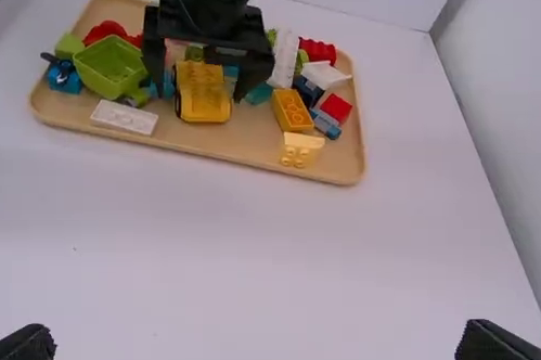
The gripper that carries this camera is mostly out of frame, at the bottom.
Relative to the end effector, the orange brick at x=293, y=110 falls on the right.
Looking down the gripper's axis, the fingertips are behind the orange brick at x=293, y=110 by 0.437 metres.
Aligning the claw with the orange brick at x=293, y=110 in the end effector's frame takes 0.042 metres right and 0.065 metres down.
